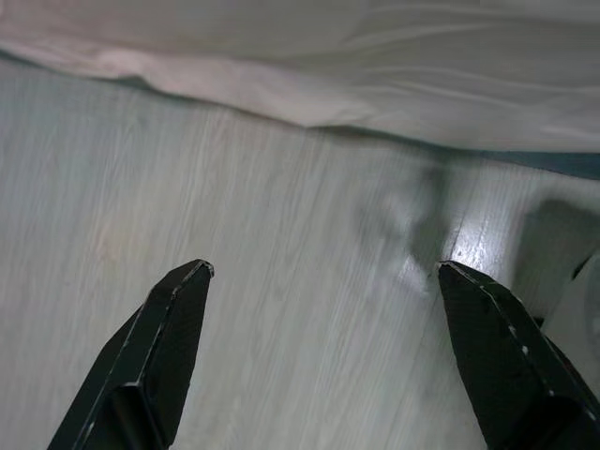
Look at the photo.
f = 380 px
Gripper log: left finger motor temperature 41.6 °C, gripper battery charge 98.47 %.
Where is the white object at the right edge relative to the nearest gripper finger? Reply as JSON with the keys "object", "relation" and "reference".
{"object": "white object", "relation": "next to", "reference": "right gripper finger"}
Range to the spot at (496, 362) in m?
Looking through the camera, the spot at (496, 362) is about 0.080 meters away.
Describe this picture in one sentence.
Two black gripper fingers reach over a pale wood-grain surface, with a whitish cloth or sheet hanging along the top and part of a white object at the right edge.
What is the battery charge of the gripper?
The gripper's battery charge is 98.47 %.
